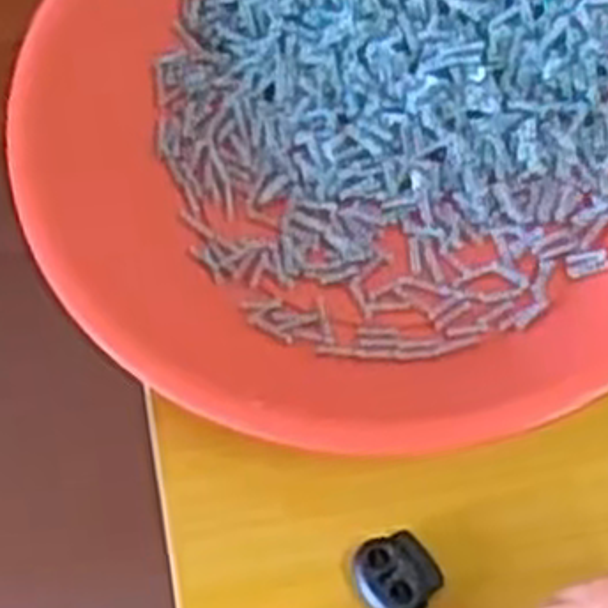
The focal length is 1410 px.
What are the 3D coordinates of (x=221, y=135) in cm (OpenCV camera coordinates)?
(-2.3, -4.7, 40.4)

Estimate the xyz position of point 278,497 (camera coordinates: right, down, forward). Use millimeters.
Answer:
(-7, 50, 361)

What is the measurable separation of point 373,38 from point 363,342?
9.0 centimetres

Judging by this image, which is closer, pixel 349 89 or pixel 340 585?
pixel 340 585

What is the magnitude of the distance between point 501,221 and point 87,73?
12.0 centimetres

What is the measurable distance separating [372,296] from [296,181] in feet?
0.133

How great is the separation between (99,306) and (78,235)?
22 mm

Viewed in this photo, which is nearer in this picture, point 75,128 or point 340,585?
point 340,585

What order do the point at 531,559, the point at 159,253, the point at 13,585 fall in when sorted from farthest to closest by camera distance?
the point at 13,585
the point at 159,253
the point at 531,559

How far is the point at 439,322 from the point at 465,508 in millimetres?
53

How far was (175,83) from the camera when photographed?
41.3 cm

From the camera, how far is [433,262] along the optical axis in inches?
15.11

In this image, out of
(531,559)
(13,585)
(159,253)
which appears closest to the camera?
(531,559)

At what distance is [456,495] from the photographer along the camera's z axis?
35.4 centimetres

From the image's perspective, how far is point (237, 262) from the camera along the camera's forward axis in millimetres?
388

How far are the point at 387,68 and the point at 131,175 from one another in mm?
78

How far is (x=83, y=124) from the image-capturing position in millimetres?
388

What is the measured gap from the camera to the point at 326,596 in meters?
0.349

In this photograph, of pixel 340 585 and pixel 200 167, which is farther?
pixel 200 167

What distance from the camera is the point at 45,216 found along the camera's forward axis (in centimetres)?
37.0

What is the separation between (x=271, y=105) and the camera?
1.331 feet

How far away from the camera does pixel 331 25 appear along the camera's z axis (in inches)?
16.14

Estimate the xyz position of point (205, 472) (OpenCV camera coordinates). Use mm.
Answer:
(-25, 44, 364)
